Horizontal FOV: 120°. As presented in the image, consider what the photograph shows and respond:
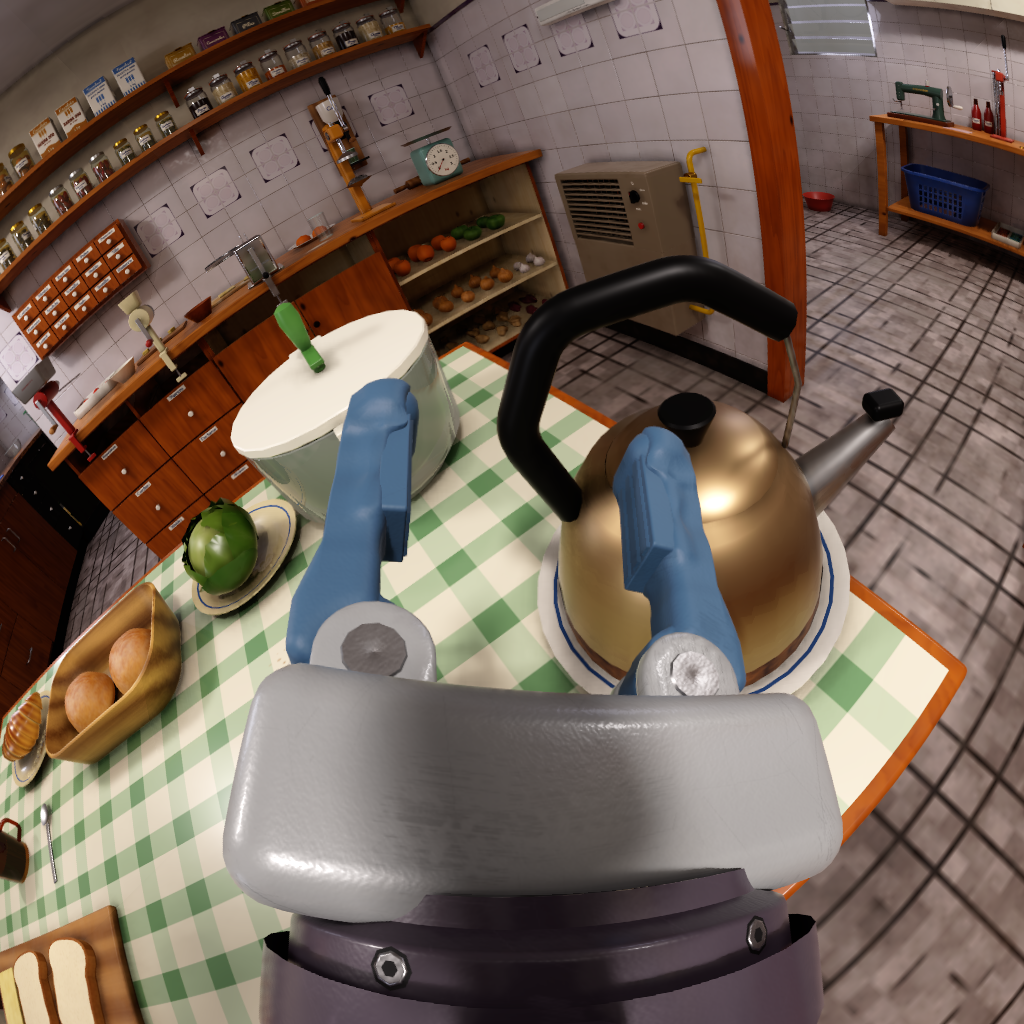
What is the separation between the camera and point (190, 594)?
0.540 metres

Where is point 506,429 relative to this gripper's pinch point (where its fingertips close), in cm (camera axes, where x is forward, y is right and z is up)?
(10.5, -0.5, 2.1)

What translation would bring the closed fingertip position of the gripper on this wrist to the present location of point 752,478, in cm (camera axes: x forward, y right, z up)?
(9.5, 11.4, -0.2)

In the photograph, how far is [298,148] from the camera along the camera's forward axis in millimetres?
1600

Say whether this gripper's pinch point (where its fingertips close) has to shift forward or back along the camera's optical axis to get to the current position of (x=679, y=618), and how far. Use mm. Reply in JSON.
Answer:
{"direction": "back", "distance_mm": 38}

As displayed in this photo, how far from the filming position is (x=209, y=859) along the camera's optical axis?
11.33 inches

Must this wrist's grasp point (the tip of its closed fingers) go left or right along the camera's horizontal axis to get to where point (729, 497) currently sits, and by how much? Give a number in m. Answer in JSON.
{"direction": "right", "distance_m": 0.101}

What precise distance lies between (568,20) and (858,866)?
2.361 metres

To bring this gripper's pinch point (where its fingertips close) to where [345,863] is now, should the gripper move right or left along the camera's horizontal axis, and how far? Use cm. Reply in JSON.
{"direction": "left", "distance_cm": 1.7}

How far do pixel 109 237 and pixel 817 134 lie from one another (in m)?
4.382

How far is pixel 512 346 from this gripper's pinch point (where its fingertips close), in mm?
2268

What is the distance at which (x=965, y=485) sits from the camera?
3.302 ft

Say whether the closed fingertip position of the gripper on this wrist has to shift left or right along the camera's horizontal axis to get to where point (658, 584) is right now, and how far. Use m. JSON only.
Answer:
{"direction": "right", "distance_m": 0.028}

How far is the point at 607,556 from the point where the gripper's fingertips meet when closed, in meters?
0.140

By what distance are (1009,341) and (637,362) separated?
5.939ft

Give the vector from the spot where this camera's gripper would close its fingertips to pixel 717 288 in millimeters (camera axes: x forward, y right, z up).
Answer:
(50, 81, 72)

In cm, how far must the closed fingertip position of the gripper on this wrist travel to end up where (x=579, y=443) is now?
37.0

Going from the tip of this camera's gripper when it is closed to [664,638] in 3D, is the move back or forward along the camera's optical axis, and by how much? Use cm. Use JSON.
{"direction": "back", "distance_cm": 4.5}

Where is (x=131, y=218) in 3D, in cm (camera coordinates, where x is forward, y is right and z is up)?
(136.5, -162.8, 125.6)

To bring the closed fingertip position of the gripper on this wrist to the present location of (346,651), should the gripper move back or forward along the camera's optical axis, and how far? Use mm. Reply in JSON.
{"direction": "back", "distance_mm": 59}
